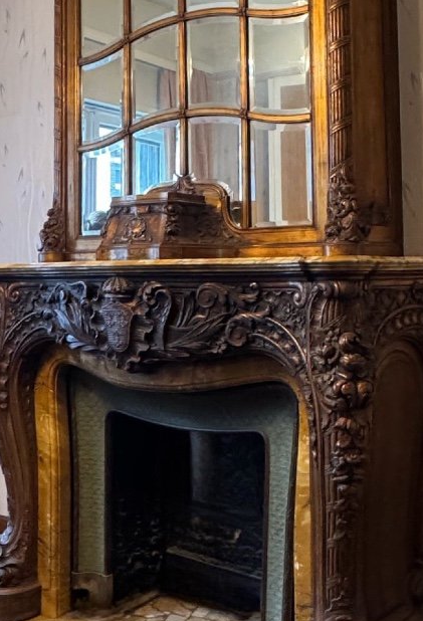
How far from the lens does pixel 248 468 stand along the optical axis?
7.14 feet

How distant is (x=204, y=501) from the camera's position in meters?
2.29

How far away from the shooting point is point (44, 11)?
2655 mm

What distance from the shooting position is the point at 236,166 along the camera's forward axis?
185cm

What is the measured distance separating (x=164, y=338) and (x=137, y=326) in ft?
0.28

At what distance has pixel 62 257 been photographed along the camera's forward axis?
7.37 ft

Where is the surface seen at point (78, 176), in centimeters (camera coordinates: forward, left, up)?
(224, 41, 42)

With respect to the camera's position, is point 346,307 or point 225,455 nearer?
point 346,307

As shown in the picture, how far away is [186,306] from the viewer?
5.65 feet

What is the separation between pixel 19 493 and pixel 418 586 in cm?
117

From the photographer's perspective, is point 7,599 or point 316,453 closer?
point 316,453

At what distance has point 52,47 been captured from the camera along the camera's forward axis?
8.63 feet

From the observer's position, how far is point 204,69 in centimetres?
192

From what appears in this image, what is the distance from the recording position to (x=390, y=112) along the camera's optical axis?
71.1 inches

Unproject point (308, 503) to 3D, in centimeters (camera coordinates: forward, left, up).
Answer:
(168, -22, -44)

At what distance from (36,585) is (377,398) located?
124 centimetres

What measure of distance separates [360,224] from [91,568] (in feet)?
4.41

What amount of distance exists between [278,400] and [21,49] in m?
1.82

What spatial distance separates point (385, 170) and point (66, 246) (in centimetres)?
102

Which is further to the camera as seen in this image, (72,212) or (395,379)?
(72,212)

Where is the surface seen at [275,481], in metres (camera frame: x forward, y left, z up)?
(1.81, -0.16, -0.41)
